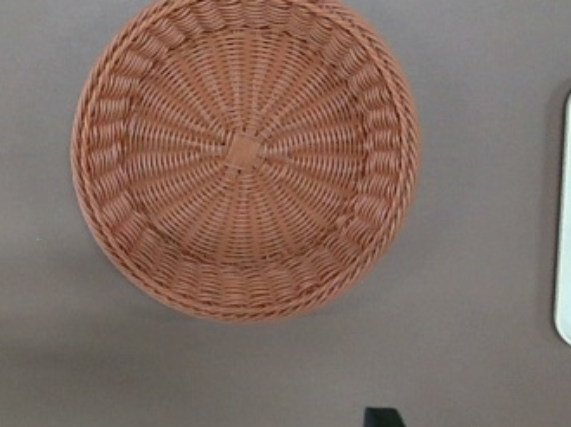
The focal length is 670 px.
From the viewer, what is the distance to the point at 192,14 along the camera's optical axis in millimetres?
553

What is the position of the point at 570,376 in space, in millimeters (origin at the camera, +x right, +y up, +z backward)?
(279, -160, -693)

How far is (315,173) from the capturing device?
61.8 centimetres

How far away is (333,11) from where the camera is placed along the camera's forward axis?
0.547m

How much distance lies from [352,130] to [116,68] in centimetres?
21.5

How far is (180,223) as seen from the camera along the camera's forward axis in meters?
0.612

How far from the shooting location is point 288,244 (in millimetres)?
625

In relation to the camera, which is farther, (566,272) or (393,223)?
(566,272)

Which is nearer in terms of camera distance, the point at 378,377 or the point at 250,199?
the point at 250,199

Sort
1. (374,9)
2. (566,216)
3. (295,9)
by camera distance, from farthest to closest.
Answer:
(566,216), (374,9), (295,9)

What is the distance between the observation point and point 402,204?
1.920 feet

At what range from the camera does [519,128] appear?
64.3 centimetres

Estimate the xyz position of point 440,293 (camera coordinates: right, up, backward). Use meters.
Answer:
(0.147, -0.076, -0.664)

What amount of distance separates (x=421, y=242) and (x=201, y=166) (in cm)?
22.1

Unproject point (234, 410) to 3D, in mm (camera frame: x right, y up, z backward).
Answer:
(-52, -194, -664)

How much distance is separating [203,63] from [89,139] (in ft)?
0.399

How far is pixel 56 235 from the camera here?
2.015ft

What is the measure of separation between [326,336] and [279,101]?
231 millimetres

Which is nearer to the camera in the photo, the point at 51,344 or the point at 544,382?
the point at 51,344

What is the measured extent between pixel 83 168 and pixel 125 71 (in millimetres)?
90

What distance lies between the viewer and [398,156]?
0.588 metres

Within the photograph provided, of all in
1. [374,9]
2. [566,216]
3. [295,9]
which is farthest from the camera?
[566,216]

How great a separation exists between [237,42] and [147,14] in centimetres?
8.8
